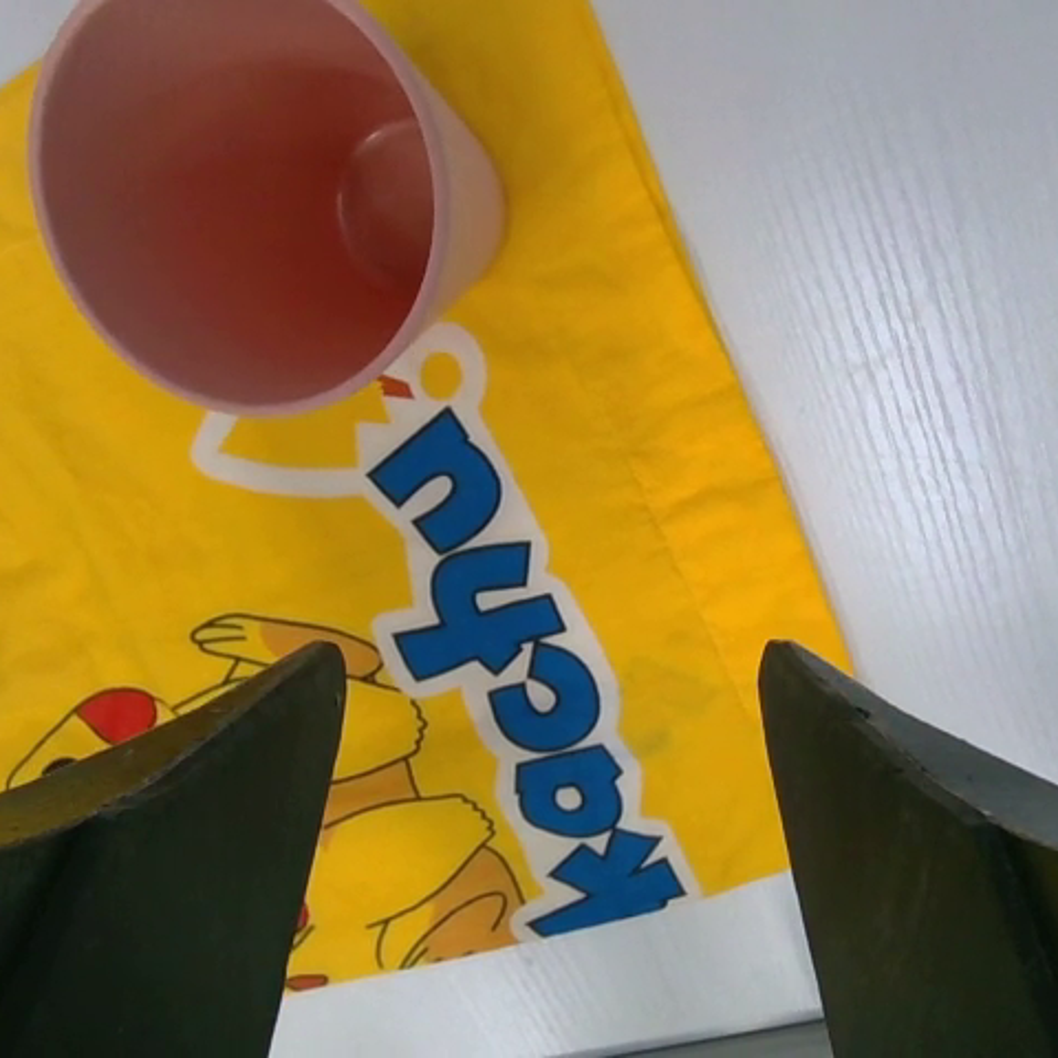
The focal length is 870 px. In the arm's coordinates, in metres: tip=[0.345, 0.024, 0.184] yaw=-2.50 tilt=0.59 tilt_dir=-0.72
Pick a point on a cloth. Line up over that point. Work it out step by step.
Cloth: at (98, 549)
Going straight down, the gripper lands at: (620, 460)
Offset right in the picture ~ -0.209 m
Offset up in the picture ~ -0.044 m
Picture right, in the arm's axes = (cos(yaw), sin(yaw)) = (cos(-2.50), sin(-2.50)) = (-0.801, -0.598)
Picture up, in the arm's axes = (-sin(yaw), cos(yaw)) = (0.598, -0.801)
Move = offset right * picture right + offset up * picture up = -0.209 * (-0.801, -0.598) + (-0.044) * (0.598, -0.801) = (0.141, 0.160) m
Target = tip + move = (0.345, 0.024) + (0.141, 0.160) = (0.486, 0.184) m
Length of the move = sqrt(0.141**2 + 0.160**2) = 0.213 m
Lined up to begin with (within 0.02 m)? 0.213 >= 0.02, so no
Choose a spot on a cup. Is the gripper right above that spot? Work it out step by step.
Cup: at (265, 199)
Going straight down, the gripper lands at: (620, 460)
Offset right in the picture ~ -0.097 m
Offset up in the picture ~ 0.082 m
Picture right, in the arm's axes = (cos(yaw), sin(yaw)) = (cos(-2.50), sin(-2.50)) = (-0.801, -0.598)
Picture up, in the arm's axes = (-sin(yaw), cos(yaw)) = (0.598, -0.801)
Move = offset right * picture right + offset up * picture up = -0.097 * (-0.801, -0.598) + 0.082 * (0.598, -0.801) = (0.127, -0.008) m
Target = tip + move = (0.345, 0.024) + (0.127, -0.008) = (0.472, 0.016) m
Length of the move = sqrt(0.127**2 + (-0.008)**2) = 0.127 m
Lined up (within 0.02 m)? 0.127 >= 0.02, so no
